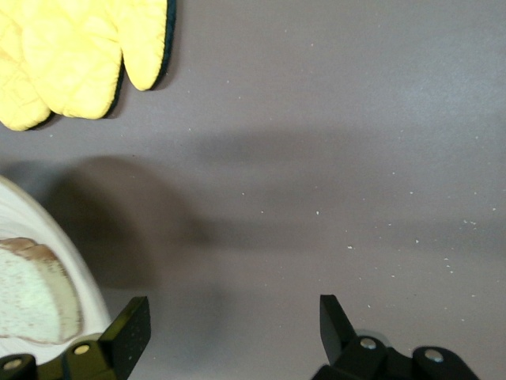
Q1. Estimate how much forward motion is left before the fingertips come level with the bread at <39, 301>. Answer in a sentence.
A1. Only counting the approach direction, the bread at <39, 301> is forward of the fingertip plane by 0.096 m.

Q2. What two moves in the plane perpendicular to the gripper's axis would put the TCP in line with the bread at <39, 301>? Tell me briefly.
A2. You'd move 0.175 m left and 0.047 m down.

